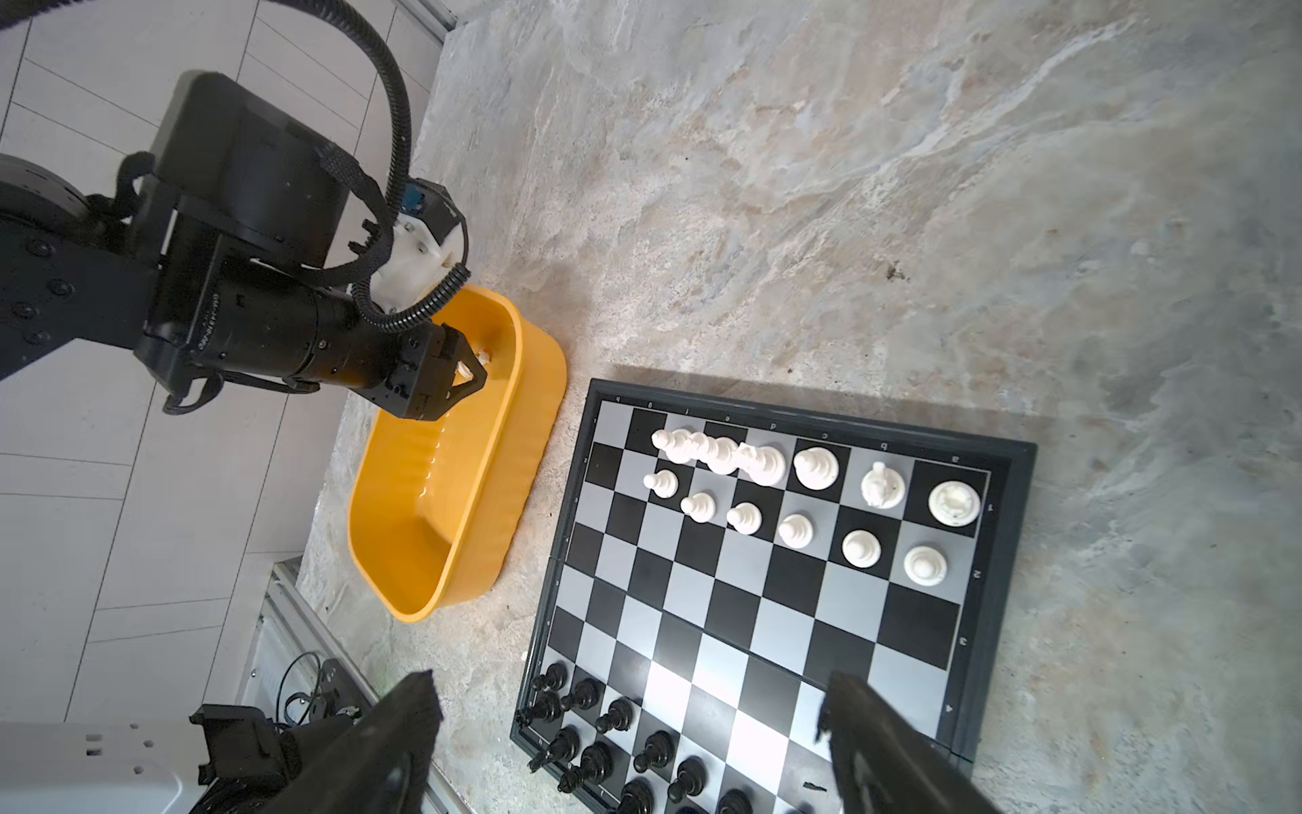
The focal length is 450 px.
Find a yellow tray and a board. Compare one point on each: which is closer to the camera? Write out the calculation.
Yellow tray: at (445, 479), depth ≈ 44.9 cm
Board: at (712, 623), depth ≈ 25.8 cm
Comparison: 25.8 < 44.9
Closer: board
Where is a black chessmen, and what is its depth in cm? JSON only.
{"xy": [617, 719], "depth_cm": 27.5}
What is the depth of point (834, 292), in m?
0.267
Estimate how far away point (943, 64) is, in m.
0.253
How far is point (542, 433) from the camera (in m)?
0.364
